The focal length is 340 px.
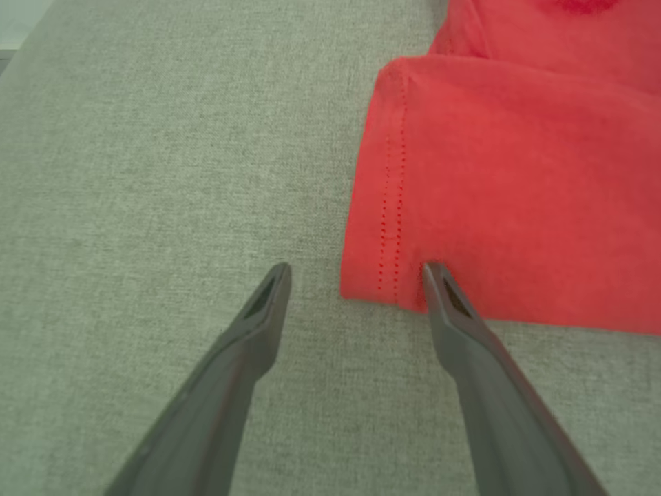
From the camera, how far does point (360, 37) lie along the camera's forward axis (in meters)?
0.152

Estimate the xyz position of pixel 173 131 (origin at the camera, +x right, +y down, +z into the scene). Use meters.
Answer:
(-0.068, -0.051, 0.149)

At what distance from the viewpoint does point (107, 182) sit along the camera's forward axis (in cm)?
14.5

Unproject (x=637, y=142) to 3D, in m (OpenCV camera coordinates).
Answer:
(0.095, -0.033, 0.094)

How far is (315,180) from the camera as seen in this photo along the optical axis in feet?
0.424

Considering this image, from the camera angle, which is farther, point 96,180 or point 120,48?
point 120,48

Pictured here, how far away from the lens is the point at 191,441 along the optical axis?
60mm

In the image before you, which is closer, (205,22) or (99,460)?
(99,460)

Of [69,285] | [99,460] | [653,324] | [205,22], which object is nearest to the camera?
[653,324]

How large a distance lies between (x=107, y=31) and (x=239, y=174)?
0.139 meters

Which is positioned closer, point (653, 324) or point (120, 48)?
point (653, 324)

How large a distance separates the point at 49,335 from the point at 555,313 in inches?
6.80

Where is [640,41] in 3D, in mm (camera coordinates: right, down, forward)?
(133, -89, 127)

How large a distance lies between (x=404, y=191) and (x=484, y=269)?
0.111ft

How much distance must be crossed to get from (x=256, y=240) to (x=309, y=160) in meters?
0.037

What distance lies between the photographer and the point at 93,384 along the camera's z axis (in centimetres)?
11.9

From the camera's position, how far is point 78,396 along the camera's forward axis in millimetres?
119

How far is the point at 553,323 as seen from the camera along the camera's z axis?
0.096 metres

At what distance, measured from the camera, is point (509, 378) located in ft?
0.203

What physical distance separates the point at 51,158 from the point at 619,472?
9.76 inches

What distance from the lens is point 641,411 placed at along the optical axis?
0.093 meters

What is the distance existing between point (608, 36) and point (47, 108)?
26.9cm

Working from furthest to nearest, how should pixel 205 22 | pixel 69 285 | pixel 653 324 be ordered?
pixel 205 22 → pixel 69 285 → pixel 653 324
